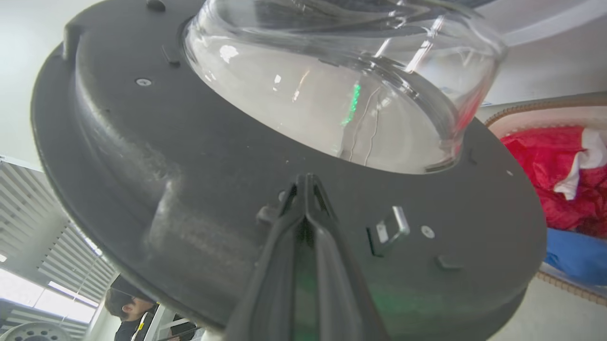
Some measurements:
Question: Distance of the point at (554, 73) from the lens? Measure in meters. Format: JSON
Answer: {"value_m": 0.342}

Question: Is the point at (551, 260) in front of the point at (530, 81), as seen from the camera? Format: JSON
Answer: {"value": true}

Question: Say how far the point at (546, 183) is from the point at (551, 260). Measure in meters. Format: JSON
Answer: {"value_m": 0.142}

Question: Depth check: which is nearer the camera, the point at (545, 53) or the point at (546, 183)? Format: JSON
Answer: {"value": "point at (545, 53)"}

